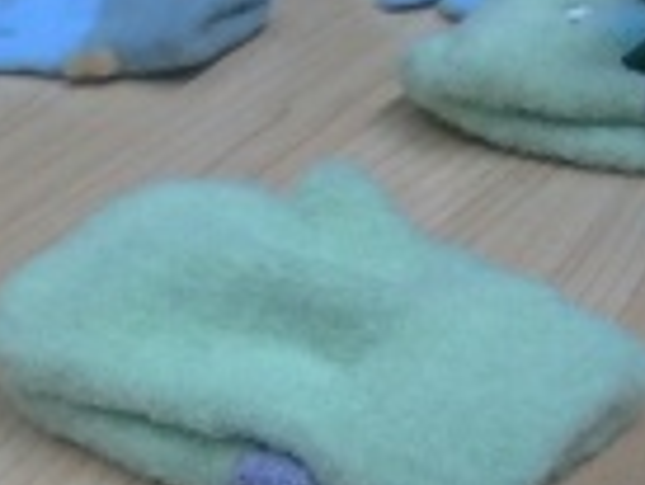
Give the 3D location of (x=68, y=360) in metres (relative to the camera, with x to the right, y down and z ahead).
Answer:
(-0.046, 0.021, 0.180)

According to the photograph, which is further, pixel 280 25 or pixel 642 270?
pixel 280 25

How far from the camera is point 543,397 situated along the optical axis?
167mm

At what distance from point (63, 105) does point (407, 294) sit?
175mm

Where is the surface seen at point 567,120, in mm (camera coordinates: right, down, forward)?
(60, -30, 270)

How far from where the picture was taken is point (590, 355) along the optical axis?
175 millimetres

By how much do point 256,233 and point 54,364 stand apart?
1.92 inches

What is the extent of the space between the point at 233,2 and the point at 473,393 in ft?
0.694

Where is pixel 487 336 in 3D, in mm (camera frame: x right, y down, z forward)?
(28, 16, 178)

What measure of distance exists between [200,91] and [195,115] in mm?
16

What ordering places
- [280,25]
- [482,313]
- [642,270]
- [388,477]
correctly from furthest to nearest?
[280,25] → [642,270] → [482,313] → [388,477]

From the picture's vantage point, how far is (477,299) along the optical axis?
18.6cm

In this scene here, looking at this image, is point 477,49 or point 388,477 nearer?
point 388,477

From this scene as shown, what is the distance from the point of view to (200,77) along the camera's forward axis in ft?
1.093

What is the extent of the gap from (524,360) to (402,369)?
2.0cm

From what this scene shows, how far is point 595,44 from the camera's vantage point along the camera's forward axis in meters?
0.271

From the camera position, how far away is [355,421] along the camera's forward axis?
0.544 ft

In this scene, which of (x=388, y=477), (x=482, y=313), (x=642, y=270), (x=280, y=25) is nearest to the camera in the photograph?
(x=388, y=477)

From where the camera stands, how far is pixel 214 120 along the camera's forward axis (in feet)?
1.002

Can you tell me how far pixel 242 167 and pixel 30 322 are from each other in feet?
0.343

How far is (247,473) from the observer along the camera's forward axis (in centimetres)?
16.4

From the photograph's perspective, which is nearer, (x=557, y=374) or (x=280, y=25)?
(x=557, y=374)

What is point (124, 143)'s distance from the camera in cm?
29.8
